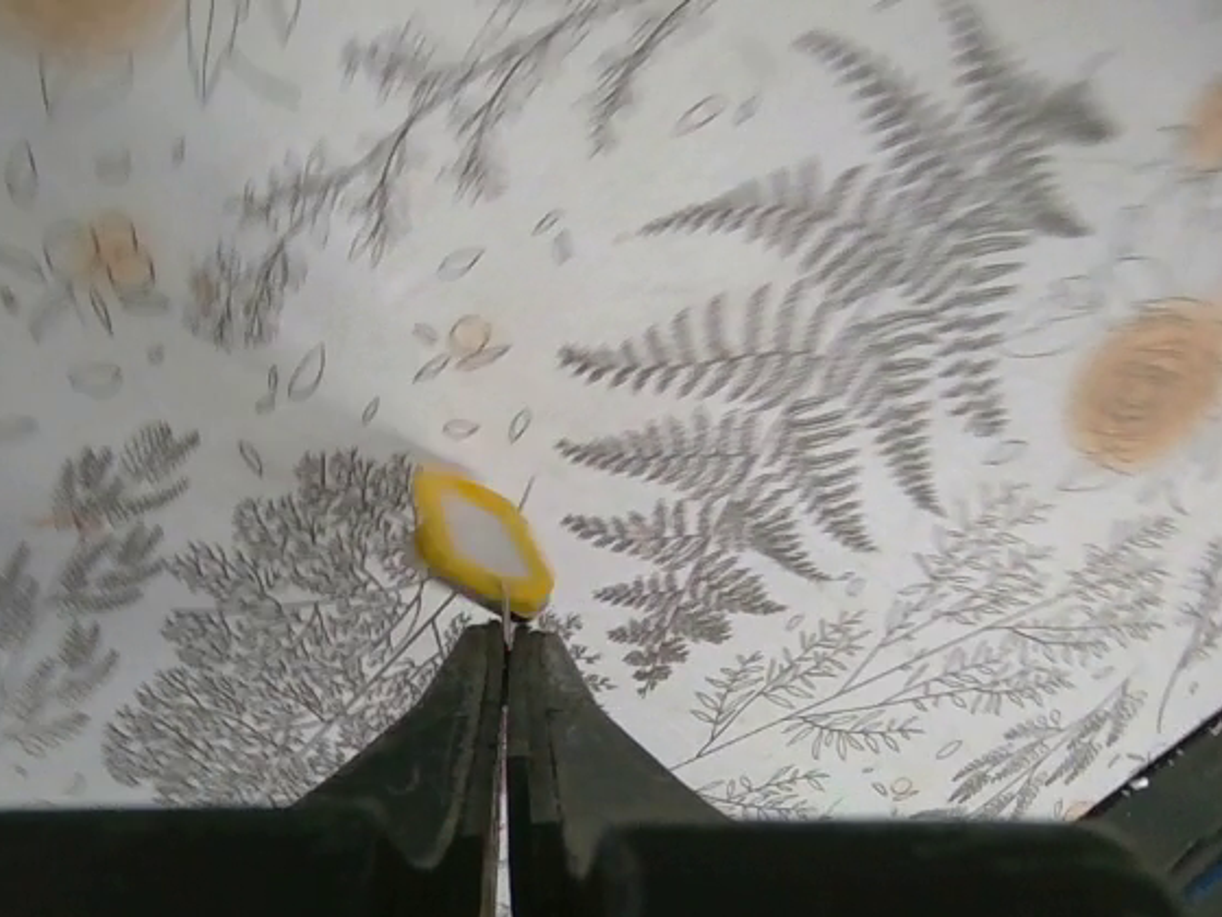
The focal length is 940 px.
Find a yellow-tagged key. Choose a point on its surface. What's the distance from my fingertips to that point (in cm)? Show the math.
Where the fingertips would meet: at (518, 652), depth ≈ 14.9 cm
Yellow-tagged key: at (472, 536), depth ≈ 20.4 cm
Ahead = object depth - fingertip depth = 20.4 - 14.9 = 5.5 cm
Right of the fingertips ≈ -1.1 cm
Down from the fingertips ≈ -1.8 cm
Total distance = √(ahead² + right² + down²) = √(5.5² + (-1.1)² + (-1.8)²) = 5.9 cm
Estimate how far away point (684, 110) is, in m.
0.17
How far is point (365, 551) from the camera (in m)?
0.20
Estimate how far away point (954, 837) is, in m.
0.03
